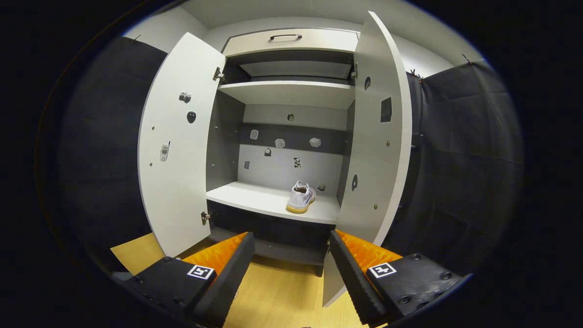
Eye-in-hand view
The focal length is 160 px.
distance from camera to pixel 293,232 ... 63.1cm
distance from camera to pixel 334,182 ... 68.5cm
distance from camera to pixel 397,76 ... 13.8cm
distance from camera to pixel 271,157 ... 74.1cm
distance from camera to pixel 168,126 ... 29.6cm
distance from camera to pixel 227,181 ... 68.4cm
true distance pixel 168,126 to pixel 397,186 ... 47.9cm
